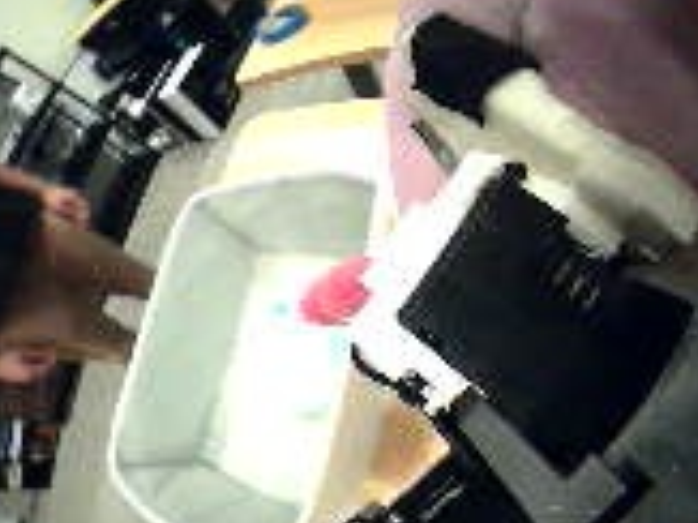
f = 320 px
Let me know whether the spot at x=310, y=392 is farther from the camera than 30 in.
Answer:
No.
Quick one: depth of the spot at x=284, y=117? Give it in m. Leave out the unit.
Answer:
0.603
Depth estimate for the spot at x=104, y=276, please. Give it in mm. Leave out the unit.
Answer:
727
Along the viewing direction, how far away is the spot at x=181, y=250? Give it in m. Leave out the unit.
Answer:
0.333
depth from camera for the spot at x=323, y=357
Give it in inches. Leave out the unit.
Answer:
12.4
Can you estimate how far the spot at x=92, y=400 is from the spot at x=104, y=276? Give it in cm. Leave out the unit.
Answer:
146.0
